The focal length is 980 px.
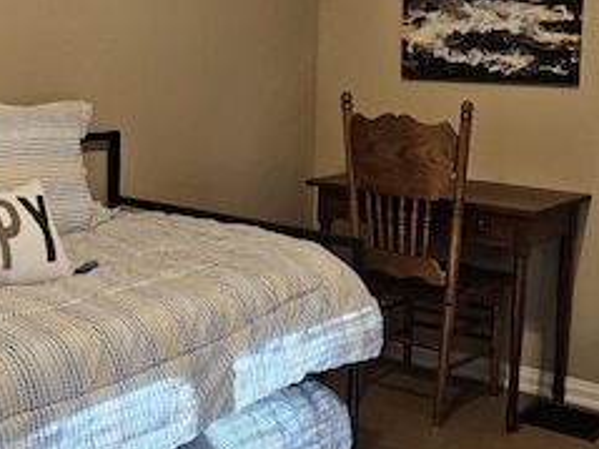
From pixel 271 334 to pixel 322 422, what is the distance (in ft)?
1.24

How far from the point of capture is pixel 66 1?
2886mm

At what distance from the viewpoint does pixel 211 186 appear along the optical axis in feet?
11.5

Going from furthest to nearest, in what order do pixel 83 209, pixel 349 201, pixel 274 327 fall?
pixel 349 201 > pixel 83 209 > pixel 274 327

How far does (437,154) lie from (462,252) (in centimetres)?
76

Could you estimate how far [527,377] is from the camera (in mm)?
3578

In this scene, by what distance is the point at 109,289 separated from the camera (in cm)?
203

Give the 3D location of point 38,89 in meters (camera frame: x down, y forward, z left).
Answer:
(-0.40, 2.86, 0.76)

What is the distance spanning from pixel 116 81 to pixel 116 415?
1522mm

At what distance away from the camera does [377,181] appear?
317 centimetres

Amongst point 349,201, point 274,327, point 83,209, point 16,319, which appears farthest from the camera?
point 349,201

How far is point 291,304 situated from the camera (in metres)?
2.26

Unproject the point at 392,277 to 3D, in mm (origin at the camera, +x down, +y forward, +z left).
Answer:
(173, 3268, -311)

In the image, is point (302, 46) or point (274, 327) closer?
point (274, 327)

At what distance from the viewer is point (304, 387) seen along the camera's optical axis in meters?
2.47

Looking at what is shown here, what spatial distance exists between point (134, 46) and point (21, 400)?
5.59ft

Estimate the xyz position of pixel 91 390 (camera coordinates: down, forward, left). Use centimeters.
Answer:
(29, 177, 37)

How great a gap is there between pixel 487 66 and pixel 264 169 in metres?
0.92

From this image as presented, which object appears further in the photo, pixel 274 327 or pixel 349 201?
pixel 349 201

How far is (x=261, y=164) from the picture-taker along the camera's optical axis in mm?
3707

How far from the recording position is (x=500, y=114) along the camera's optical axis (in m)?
3.49

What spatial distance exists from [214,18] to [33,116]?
1.02 m

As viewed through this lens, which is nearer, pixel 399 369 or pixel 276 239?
pixel 276 239
